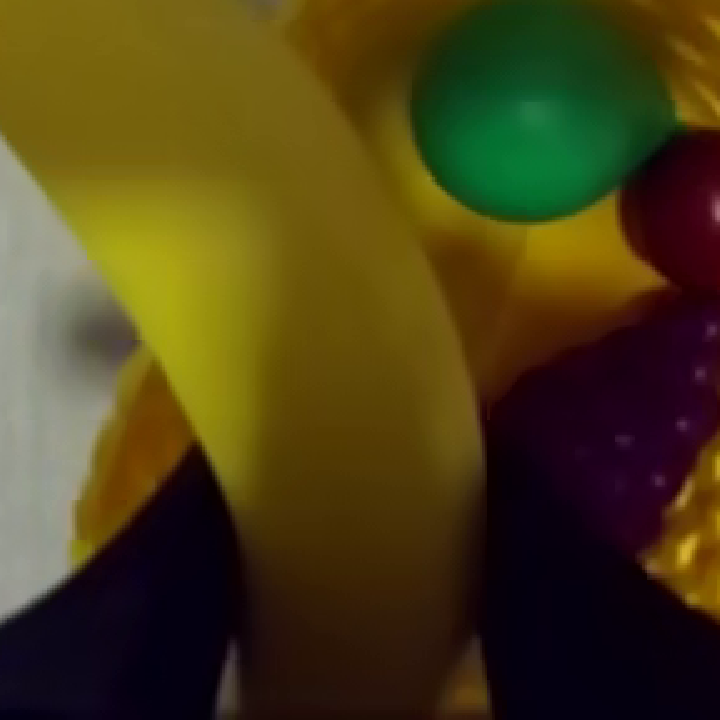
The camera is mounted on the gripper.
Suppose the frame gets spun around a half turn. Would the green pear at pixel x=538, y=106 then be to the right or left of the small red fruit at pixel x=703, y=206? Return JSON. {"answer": "right"}
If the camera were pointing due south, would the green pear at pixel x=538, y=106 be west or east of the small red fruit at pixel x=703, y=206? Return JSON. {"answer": "east"}
